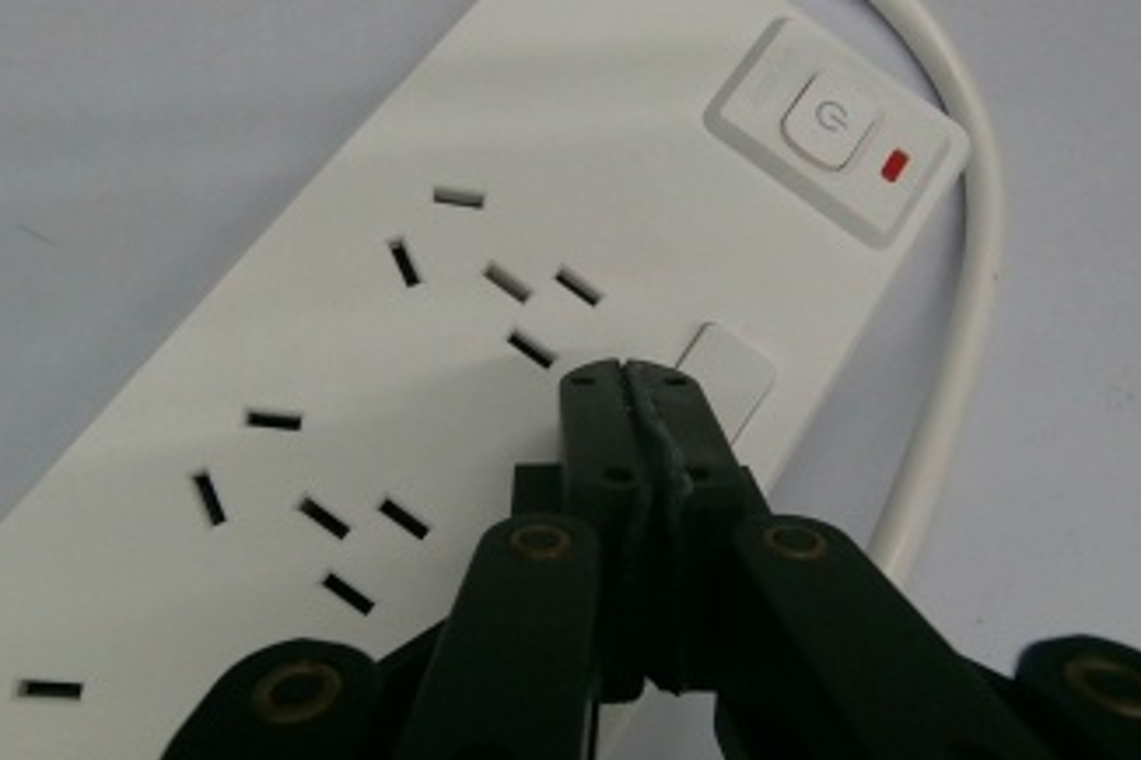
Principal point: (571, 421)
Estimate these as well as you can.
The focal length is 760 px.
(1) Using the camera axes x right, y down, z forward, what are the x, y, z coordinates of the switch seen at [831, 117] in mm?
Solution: (45, -52, 130)
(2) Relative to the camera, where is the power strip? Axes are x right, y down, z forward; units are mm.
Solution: (6, -37, 123)
